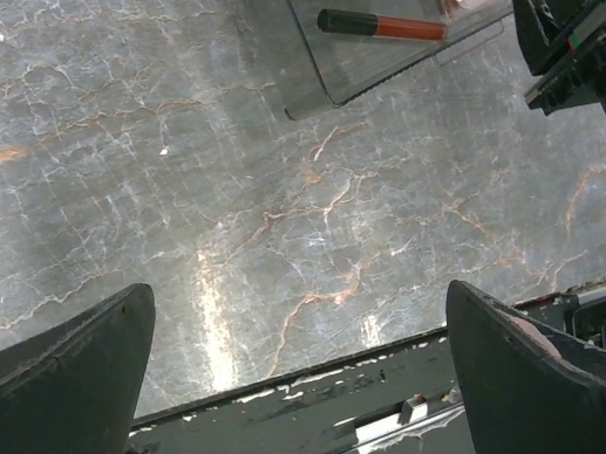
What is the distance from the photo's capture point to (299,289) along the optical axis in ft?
1.185

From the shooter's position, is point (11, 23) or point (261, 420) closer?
point (11, 23)

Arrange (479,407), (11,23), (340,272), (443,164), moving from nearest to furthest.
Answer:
(479,407) → (11,23) → (340,272) → (443,164)

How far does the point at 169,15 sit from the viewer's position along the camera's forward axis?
12.85 inches

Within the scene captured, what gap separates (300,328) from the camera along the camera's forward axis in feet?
1.180

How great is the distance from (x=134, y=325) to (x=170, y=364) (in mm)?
200

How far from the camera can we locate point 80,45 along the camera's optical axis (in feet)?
0.986

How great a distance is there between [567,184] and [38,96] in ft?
1.553

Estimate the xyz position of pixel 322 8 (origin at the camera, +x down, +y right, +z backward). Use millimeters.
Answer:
(-135, 12, -313)

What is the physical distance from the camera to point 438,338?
1.376ft

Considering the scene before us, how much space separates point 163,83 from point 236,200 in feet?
0.288

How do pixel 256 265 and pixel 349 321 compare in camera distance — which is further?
pixel 349 321

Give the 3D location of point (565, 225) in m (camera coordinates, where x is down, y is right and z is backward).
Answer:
(-0.002, 0.263, -0.504)

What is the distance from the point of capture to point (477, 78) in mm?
454

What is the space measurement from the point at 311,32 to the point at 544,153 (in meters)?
0.300

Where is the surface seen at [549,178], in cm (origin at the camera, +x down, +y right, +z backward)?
(-4.8, 24.2, -49.5)

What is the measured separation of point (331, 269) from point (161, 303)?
0.125m

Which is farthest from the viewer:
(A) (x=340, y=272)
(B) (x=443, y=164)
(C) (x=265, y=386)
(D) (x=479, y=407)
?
(B) (x=443, y=164)

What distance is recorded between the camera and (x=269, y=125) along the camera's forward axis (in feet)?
1.167

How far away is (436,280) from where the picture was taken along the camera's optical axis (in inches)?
16.57

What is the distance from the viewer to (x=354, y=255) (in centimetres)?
38.4

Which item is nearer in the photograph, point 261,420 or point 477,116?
point 261,420

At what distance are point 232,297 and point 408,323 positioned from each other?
151 mm
